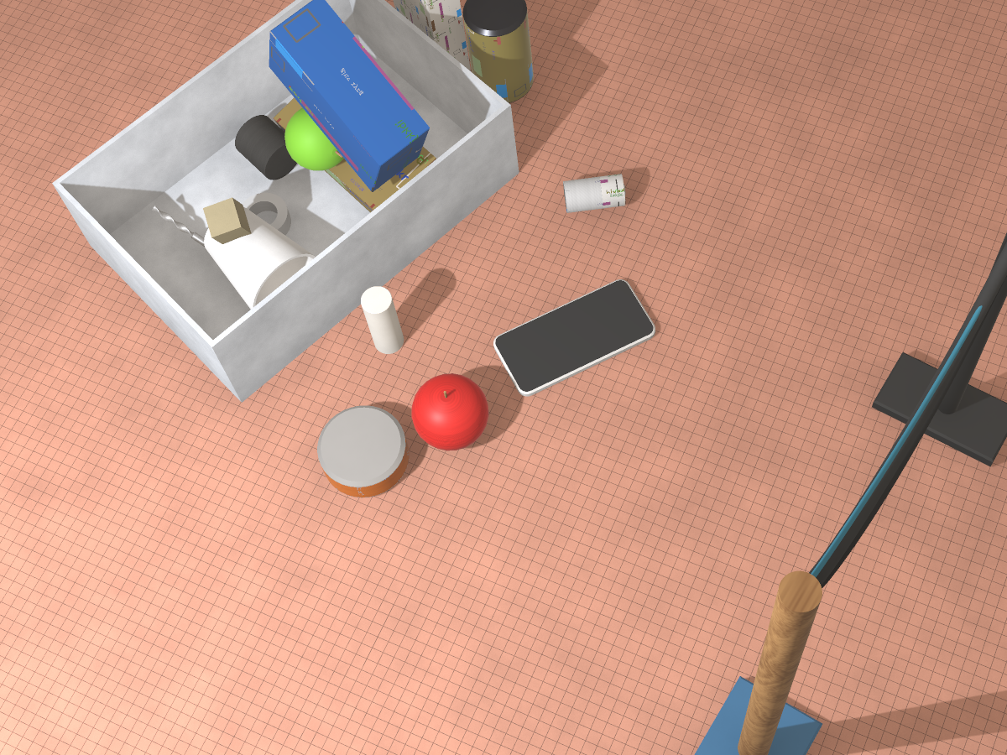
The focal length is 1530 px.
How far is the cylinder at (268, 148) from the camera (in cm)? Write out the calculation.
Actual size ≈ 6.9 cm
Opposite edges: (243, 124), (291, 170)
Size in the image = √((291 - 243)² + (170 - 124)²) = 66 px
Depth = focal length · actual size / size in the image = 1530 · 6.9 / 66 = 160.0 cm
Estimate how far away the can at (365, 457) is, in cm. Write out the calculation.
Actual size ≈ 8.8 cm
Opposite edges: (346, 409), (380, 494)
Size in the image = √((380 - 346)² + (494 - 409)²) = 92 px
Depth = focal length · actual size / size in the image = 1530 · 8.8 / 92 = 146.3 cm
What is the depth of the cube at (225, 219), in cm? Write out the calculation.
Actual size ≈ 3.8 cm
Opposite edges: (220, 202), (233, 239)
Size in the image = √((233 - 220)² + (239 - 202)²) = 39 px
Depth = focal length · actual size / size in the image = 1530 · 3.8 / 39 = 149.1 cm
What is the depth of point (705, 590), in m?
1.405
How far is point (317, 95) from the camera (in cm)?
145.2
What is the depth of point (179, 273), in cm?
159.8
